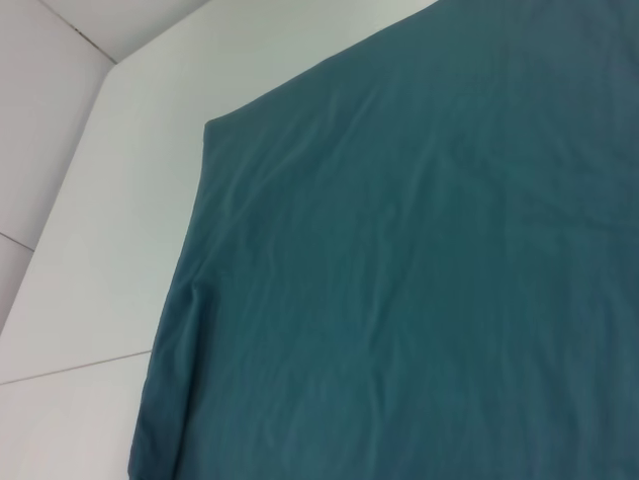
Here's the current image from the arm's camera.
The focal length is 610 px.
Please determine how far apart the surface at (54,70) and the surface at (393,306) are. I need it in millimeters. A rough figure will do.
872
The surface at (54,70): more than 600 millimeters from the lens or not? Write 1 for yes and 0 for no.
1
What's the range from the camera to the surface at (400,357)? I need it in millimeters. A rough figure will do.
413
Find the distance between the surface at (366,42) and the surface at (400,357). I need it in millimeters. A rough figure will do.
368
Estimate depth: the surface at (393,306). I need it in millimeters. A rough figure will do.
439
